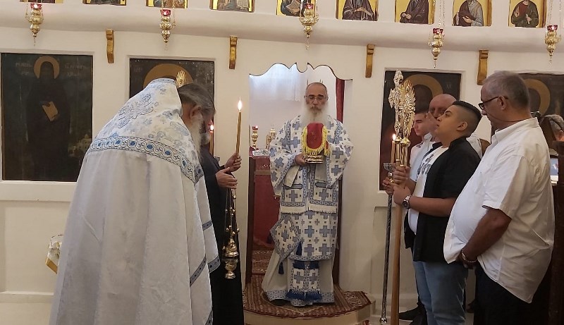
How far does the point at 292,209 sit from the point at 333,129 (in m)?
0.83

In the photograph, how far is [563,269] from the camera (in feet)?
7.56

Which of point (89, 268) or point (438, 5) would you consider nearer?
point (89, 268)

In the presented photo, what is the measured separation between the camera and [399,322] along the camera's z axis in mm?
4418

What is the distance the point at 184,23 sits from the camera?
4453mm

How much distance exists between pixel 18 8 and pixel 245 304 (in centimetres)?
332

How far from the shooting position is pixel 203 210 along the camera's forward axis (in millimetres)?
2266

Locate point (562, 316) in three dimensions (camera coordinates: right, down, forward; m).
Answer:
(1.33, 0.73, 2.32)

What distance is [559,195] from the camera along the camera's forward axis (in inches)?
90.7

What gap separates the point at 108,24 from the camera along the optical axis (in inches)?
175

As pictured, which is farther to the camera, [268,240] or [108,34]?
[268,240]

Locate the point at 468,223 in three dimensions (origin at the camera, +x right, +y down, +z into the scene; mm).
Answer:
(983, 320, 2576)

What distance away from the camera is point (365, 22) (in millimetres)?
4621

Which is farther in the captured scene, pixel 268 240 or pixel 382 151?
pixel 268 240

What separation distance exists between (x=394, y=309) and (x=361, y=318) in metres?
0.50

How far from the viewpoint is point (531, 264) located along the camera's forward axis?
245 centimetres

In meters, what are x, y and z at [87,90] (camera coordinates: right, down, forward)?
(-1.82, -0.68, 4.59)

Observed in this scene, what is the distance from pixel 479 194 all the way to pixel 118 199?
5.80 feet

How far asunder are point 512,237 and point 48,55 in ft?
13.7

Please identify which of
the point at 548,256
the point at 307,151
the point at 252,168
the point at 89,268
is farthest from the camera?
the point at 252,168

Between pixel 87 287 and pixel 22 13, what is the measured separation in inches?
131

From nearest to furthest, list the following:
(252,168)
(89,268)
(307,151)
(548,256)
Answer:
(89,268)
(548,256)
(307,151)
(252,168)

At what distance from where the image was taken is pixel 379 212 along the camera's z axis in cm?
482
